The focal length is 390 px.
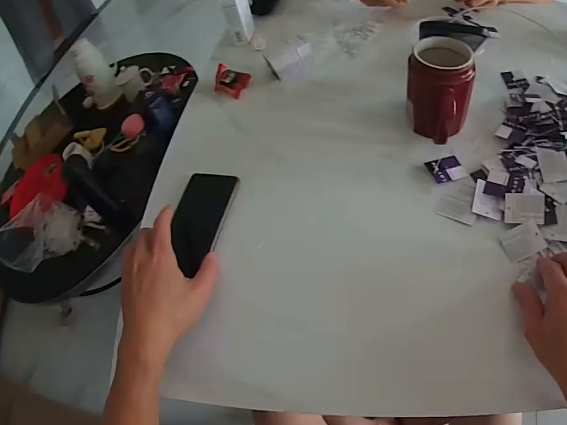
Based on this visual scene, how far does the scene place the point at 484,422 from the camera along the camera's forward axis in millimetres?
488

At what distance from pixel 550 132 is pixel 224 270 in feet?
1.41

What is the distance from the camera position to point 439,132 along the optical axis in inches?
16.52

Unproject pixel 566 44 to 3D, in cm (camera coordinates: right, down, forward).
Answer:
(47.0, -33.4, 52.2)

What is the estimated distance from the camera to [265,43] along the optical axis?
65.3 centimetres

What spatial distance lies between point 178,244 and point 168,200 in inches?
2.36

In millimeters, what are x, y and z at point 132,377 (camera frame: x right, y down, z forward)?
(-154, 143, 328)

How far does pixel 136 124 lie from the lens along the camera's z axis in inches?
39.14

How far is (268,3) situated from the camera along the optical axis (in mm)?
740

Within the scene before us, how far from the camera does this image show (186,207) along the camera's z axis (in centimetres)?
49.9

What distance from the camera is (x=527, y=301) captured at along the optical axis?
311 mm

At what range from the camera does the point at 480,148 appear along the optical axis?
43.7cm

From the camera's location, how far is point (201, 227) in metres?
0.48

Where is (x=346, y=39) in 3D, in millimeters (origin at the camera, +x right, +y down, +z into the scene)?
(84, -286, 597)
